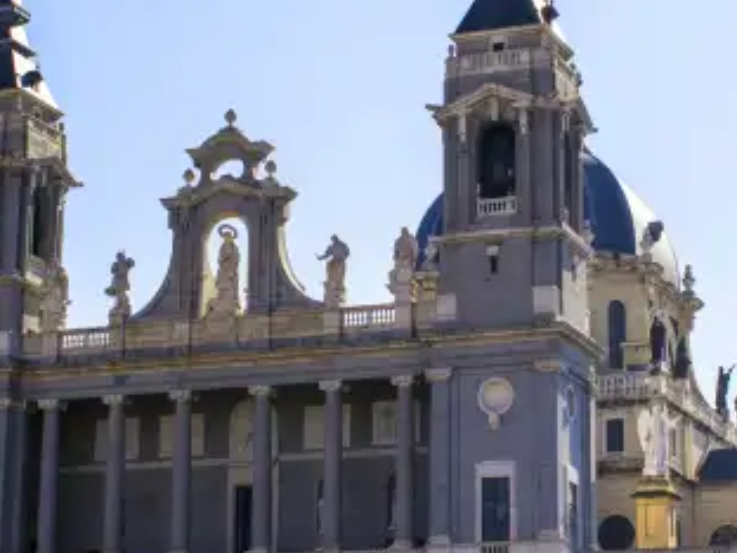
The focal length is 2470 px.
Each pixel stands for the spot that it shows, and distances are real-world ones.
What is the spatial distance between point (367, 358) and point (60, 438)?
11460mm

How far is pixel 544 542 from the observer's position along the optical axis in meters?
70.1

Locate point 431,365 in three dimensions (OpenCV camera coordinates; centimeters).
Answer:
(185, 262, 7326)

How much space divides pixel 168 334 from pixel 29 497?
7.07 metres

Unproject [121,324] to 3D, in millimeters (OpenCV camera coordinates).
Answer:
(-7794, 1530, 77996)

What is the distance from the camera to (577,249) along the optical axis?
7452 centimetres

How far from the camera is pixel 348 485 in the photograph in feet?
253

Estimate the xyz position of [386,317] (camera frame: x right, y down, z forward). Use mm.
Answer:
(535, 1250, 74852)

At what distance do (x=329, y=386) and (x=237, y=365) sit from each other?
10.6 feet

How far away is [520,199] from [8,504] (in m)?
18.9

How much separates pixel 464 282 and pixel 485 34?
304 inches

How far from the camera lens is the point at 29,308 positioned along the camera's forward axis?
79616mm

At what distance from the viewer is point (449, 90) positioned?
7515 centimetres

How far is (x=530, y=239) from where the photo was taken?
239 ft

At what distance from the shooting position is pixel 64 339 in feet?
258

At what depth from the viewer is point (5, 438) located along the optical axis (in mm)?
77701

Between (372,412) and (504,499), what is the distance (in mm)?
7304

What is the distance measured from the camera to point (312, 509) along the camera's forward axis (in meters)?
77.0
